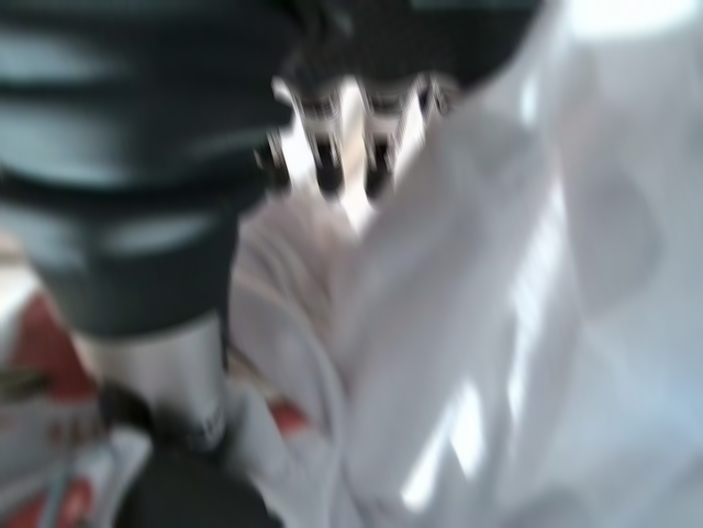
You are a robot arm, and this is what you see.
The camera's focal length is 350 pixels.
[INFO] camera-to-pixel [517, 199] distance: 12.7 centimetres
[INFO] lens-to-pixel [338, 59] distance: 8.9 centimetres
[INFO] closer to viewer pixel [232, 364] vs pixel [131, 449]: pixel [131, 449]
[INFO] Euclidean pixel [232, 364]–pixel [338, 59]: 8.9 centimetres
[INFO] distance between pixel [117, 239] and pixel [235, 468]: 6.5 centimetres
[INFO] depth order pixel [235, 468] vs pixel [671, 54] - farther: pixel [671, 54]
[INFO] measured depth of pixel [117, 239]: 5.7 centimetres
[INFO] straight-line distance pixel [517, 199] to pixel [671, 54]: 8.3 centimetres
